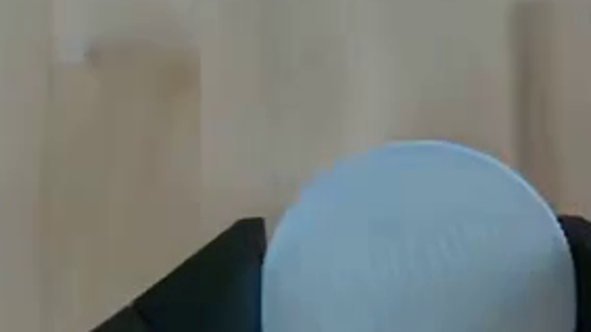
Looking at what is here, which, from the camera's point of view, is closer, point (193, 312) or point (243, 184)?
point (193, 312)

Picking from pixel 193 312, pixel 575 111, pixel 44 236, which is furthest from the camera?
pixel 44 236

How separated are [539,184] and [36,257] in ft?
0.47

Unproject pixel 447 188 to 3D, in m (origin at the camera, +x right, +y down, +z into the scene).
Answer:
(0.021, 0.003, 0.091)

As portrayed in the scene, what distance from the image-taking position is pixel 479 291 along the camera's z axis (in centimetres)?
8.8

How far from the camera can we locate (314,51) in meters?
0.19

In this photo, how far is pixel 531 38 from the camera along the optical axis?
7.29 inches

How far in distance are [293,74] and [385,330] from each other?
11.7 cm

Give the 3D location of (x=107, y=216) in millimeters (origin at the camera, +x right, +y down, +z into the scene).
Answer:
(-53, 14, 200)

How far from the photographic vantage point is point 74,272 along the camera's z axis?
200mm

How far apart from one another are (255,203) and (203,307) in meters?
0.12

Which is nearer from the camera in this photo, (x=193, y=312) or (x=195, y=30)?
(x=193, y=312)

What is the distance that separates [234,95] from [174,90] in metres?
0.02

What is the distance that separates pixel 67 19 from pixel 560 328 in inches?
6.68

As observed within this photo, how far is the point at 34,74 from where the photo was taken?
20.6 cm

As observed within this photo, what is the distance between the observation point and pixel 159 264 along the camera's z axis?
0.646ft

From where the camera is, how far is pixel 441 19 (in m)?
0.19

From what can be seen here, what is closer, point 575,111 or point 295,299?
point 295,299

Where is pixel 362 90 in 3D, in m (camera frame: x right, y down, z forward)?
(0.020, -0.022, 0.191)

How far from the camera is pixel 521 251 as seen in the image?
0.291 feet

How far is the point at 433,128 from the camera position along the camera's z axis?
7.39 inches

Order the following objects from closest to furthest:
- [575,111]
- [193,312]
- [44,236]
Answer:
[193,312]
[575,111]
[44,236]

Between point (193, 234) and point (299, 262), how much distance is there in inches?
4.26
